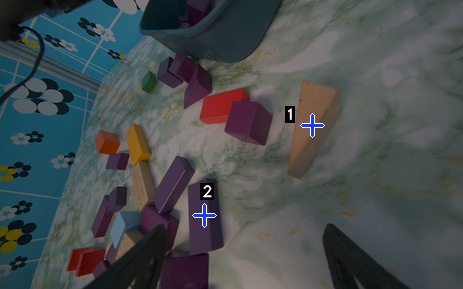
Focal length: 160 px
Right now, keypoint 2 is 6.6 cm from the gripper tips.
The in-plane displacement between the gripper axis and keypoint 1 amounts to 4.5 cm to the right and 5.0 cm up.
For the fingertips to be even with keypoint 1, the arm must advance 3.5 cm.
